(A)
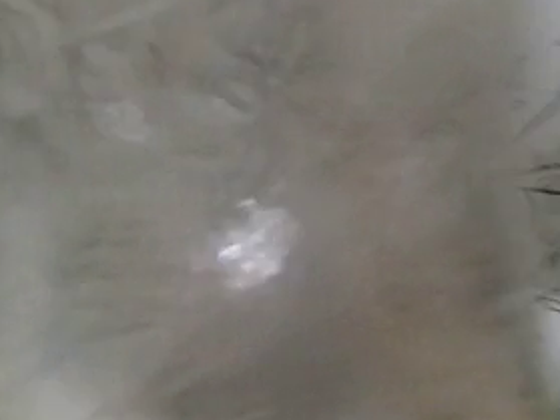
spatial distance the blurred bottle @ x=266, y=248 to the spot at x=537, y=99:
0.039 meters
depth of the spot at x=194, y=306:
0.108 meters
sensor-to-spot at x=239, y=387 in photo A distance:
0.115 meters
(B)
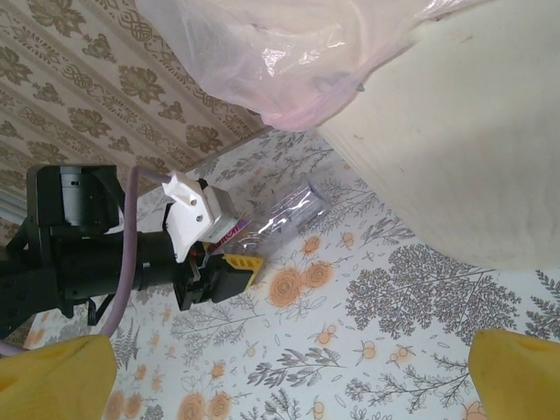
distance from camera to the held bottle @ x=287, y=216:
0.448 meters
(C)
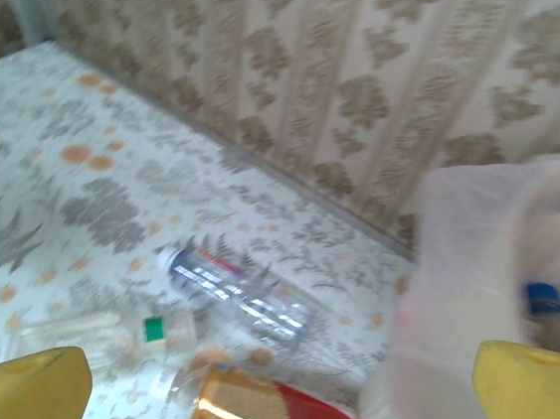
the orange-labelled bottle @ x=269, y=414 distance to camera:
0.324 meters
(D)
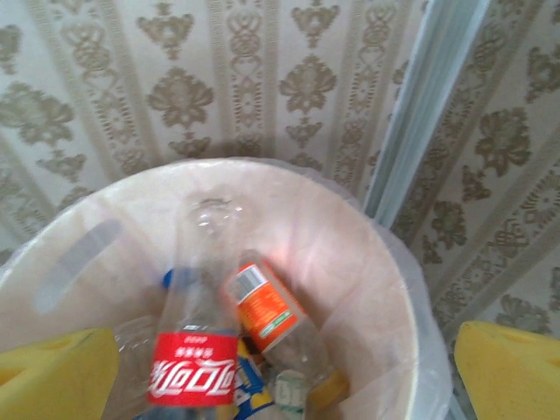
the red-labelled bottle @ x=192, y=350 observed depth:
0.234 meters
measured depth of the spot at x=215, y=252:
0.304 meters
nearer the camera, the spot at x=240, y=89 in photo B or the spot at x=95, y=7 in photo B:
the spot at x=240, y=89 in photo B
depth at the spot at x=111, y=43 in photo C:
0.680 meters
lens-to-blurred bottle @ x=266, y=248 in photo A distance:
0.104 meters
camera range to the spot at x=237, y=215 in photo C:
0.532 meters
